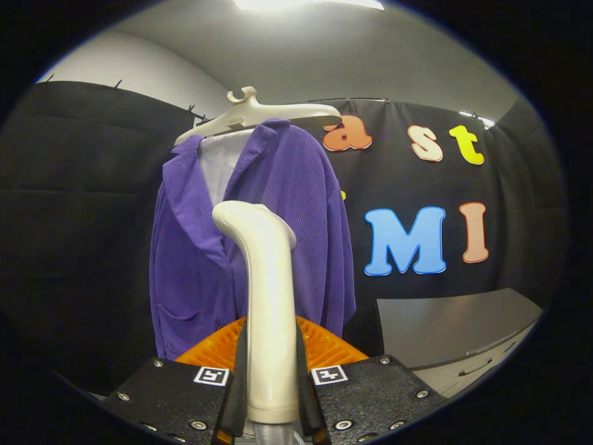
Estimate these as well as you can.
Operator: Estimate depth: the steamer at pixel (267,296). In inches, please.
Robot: around 4.5 inches
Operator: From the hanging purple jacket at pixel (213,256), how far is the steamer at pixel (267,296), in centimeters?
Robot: around 17.2 centimeters
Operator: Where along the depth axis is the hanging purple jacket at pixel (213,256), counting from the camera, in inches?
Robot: around 10.2 inches
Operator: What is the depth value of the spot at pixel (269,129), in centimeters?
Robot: around 28.1 centimeters
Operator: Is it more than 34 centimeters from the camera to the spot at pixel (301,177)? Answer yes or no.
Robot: no
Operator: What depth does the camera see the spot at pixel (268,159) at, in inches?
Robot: around 11.1 inches
